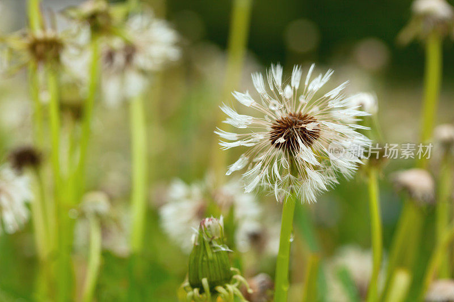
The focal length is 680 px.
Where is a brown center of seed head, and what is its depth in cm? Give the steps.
Position in the image: (294, 131)
Edges: (269, 137), (318, 125)
Size in pixels = √((318 - 269)² + (137 - 125)²) = 50 px
Real size ≈ 1.3 cm
Distance from the camera = focal length × real size / size in pixels = 680 × 1.3 / 50 = 17.7 cm
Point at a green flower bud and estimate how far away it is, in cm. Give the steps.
Position in the image: (210, 256)
Edges: (210, 290), (211, 217)
Size in pixels = √((211 - 210)² + (290 - 217)²) = 73 px
Real size ≈ 1.9 cm
Distance from the camera = focal length × real size / size in pixels = 680 × 1.9 / 73 = 17.7 cm
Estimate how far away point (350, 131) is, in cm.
17.8
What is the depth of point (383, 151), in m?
0.223
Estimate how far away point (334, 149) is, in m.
0.182
